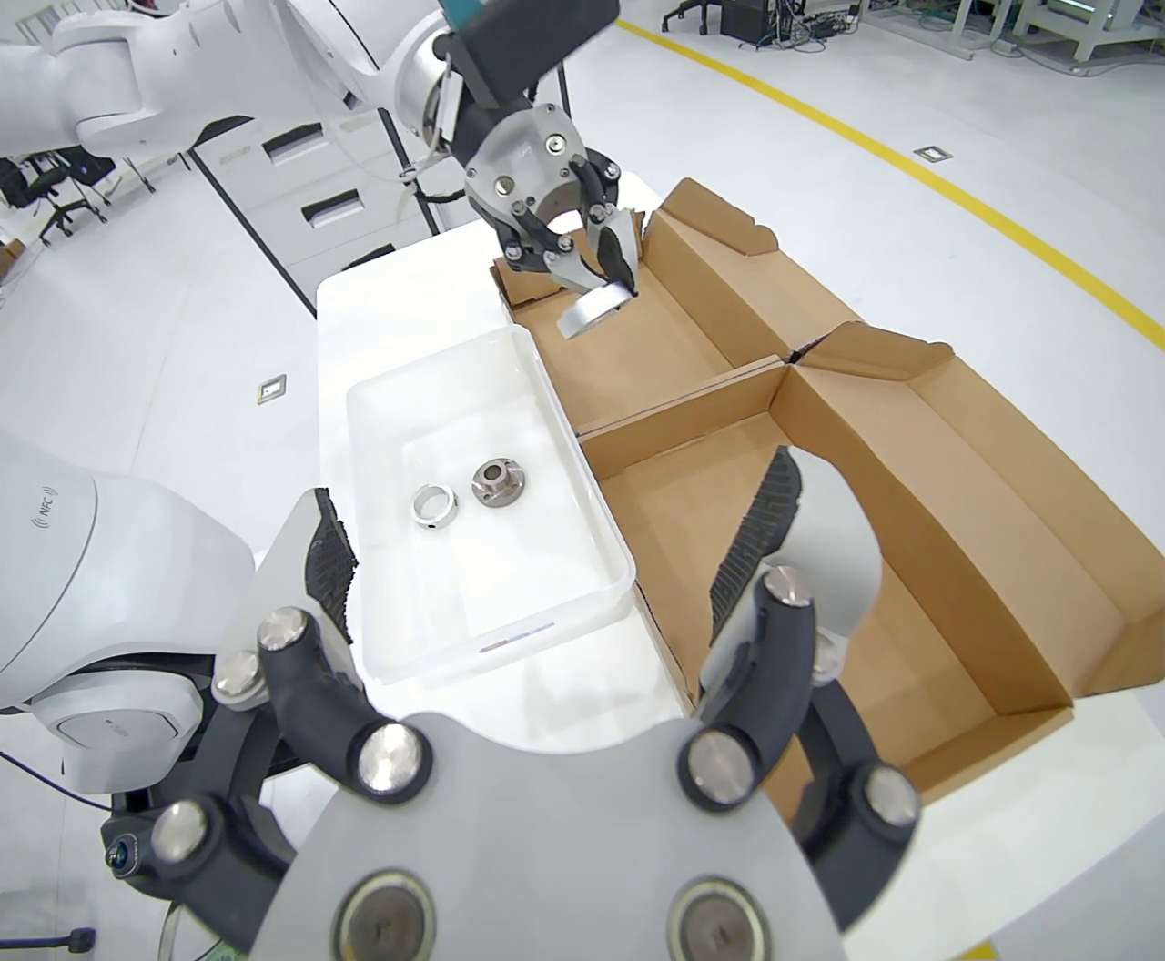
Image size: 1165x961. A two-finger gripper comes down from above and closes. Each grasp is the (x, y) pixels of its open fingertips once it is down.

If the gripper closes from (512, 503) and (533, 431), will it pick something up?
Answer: No

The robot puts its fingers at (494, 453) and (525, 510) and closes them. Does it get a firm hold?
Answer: Yes

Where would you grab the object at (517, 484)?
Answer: [[489, 523], [511, 448]]

